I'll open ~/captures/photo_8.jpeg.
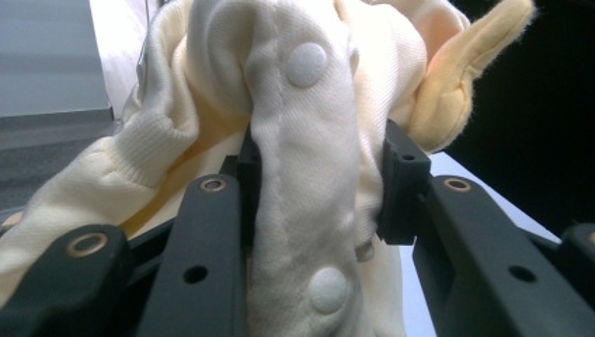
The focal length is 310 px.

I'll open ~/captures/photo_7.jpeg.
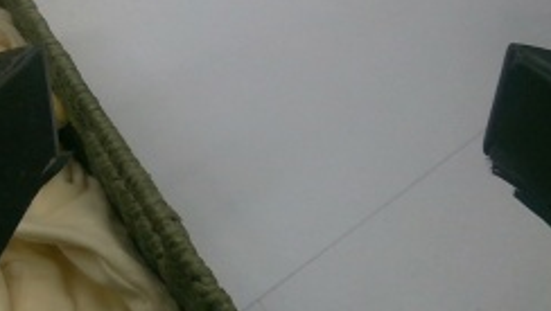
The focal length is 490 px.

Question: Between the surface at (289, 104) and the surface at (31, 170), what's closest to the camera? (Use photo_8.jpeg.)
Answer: the surface at (289, 104)

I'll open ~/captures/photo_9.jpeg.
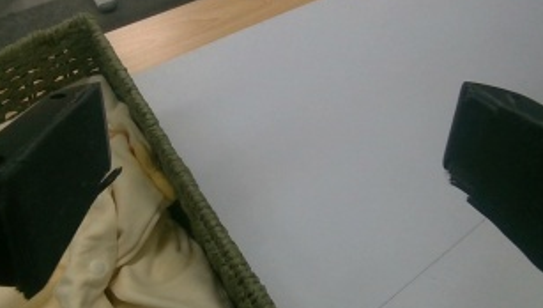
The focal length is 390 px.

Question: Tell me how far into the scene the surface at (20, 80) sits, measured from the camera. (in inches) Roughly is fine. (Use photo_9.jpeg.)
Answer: roughly 10 inches

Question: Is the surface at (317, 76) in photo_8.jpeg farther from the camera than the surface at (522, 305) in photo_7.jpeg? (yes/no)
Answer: no

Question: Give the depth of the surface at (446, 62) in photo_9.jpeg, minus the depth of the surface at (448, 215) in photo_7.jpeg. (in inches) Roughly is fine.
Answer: 4 inches

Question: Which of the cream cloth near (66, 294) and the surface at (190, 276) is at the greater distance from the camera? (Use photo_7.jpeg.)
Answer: the cream cloth near (66, 294)

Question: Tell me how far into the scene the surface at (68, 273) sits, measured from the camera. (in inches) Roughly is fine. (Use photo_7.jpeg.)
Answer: roughly 9 inches

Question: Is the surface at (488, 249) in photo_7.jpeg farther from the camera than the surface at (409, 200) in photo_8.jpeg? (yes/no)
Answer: yes

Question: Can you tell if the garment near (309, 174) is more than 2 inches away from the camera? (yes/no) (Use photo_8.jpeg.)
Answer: yes

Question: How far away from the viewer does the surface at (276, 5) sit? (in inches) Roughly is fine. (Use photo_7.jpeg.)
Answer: roughly 16 inches

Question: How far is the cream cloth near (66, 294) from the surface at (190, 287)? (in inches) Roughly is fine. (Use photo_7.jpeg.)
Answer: roughly 4 inches

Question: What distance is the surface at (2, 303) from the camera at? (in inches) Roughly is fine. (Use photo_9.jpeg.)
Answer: roughly 9 inches

